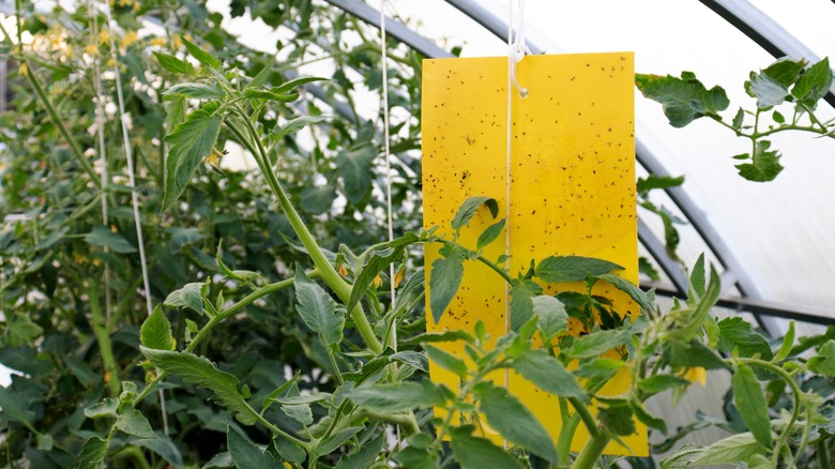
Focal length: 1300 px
Question: With the gripper opened to 30 cm, will the yellow sticky trap at pixel (542,187) fit between the fingers? Yes or no?
Answer: yes

Question: Could you tell me how long the yellow sticky trap at pixel (542,187) is in the real world? Roughly is fine.
Answer: 22 cm

Question: What is the depth value of the yellow sticky trap at pixel (542,187)? Roughly is fine.
Answer: 75 cm

